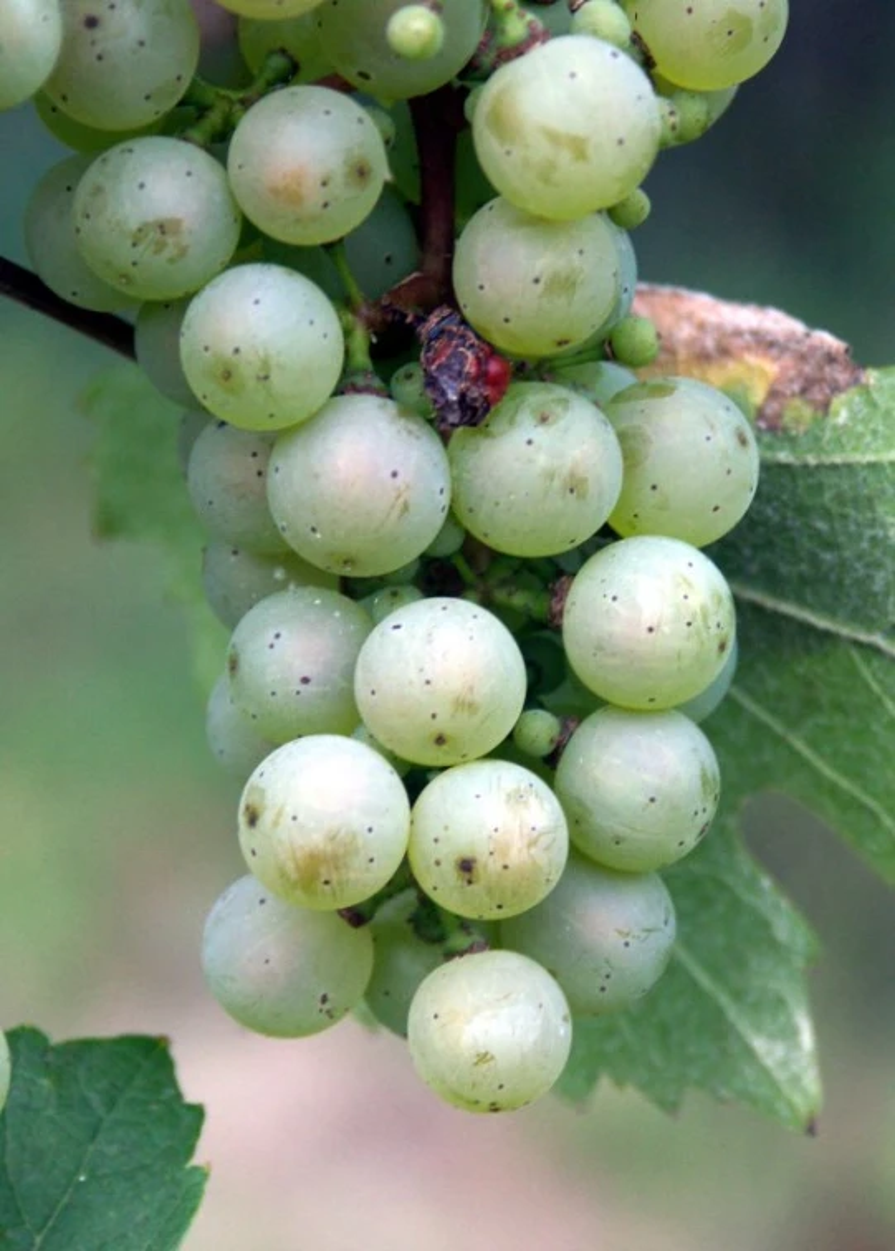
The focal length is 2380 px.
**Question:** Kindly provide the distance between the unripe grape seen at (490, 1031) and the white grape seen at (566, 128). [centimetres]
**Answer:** roughly 6.7 centimeters

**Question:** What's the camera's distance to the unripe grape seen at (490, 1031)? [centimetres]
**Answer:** roughly 18.0 centimeters

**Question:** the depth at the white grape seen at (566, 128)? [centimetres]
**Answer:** roughly 17.3 centimeters

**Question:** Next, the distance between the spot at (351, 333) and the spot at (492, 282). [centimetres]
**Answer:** roughly 1.3 centimeters

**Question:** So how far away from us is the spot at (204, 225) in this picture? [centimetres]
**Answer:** roughly 18.4 centimeters

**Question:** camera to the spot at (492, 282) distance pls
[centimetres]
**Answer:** roughly 18.1 centimeters

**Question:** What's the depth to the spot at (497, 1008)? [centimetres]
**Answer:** roughly 18.2 centimeters

